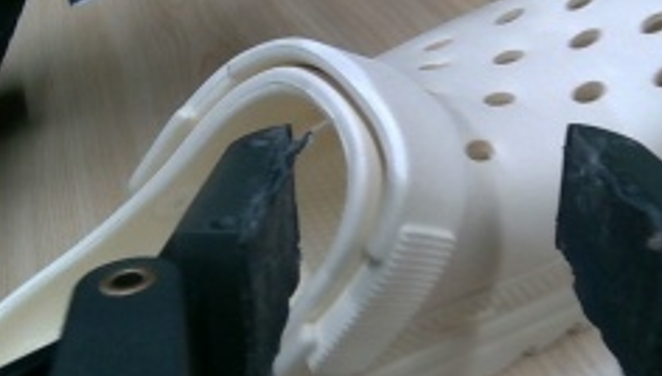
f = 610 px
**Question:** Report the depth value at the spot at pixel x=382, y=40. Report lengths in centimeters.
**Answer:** Around 28.3 centimeters

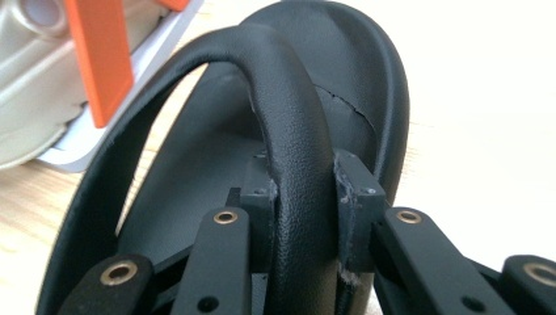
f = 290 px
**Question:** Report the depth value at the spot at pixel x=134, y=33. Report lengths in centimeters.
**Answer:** Around 20.3 centimeters

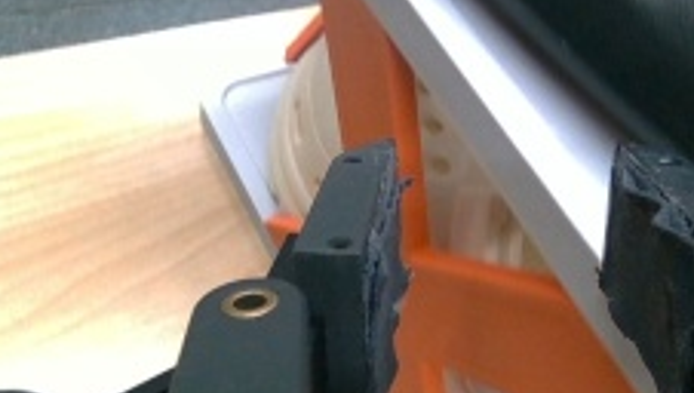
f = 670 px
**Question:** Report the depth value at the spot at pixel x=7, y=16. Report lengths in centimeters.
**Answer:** Around 115.1 centimeters

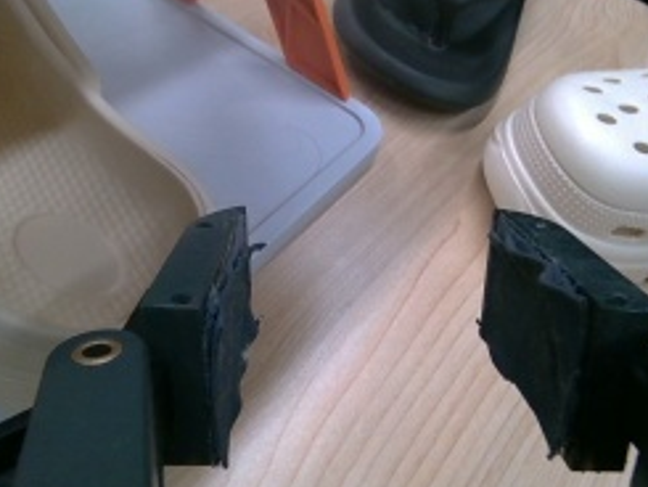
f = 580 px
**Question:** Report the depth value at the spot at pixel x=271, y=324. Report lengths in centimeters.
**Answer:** Around 22.6 centimeters

